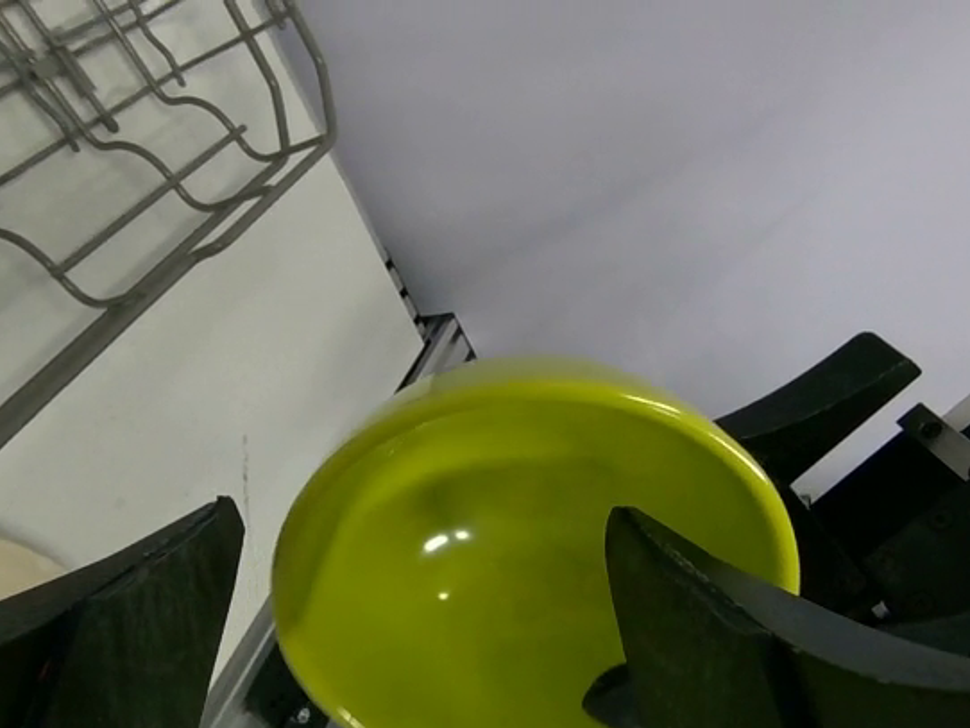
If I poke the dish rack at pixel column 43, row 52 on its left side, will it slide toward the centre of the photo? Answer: Yes.
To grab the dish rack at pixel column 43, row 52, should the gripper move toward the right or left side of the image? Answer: Left.
